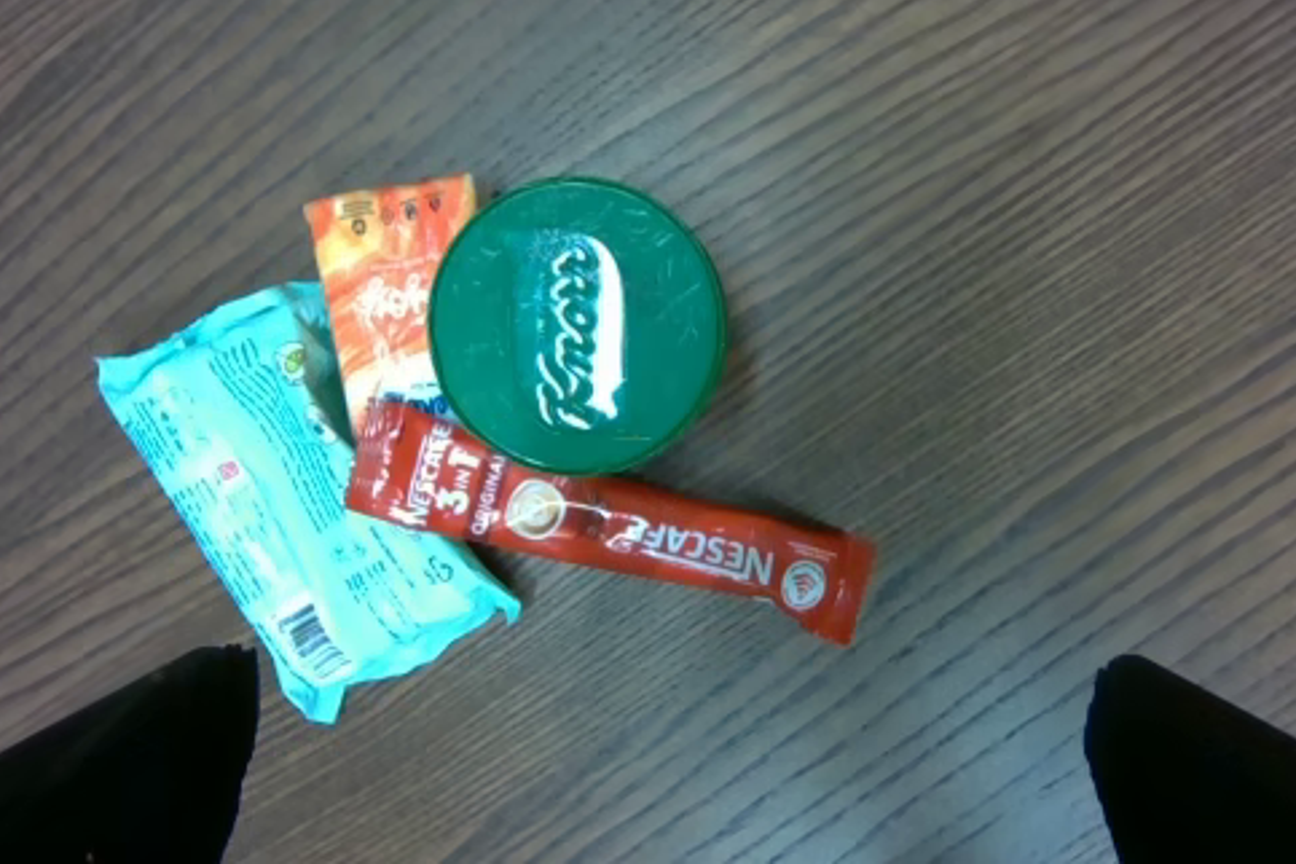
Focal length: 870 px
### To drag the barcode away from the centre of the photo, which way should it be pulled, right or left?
Left

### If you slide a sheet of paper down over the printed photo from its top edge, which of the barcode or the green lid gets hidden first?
The green lid

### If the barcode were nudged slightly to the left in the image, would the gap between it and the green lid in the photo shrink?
No

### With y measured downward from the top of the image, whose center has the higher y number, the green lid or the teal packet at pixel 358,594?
The teal packet

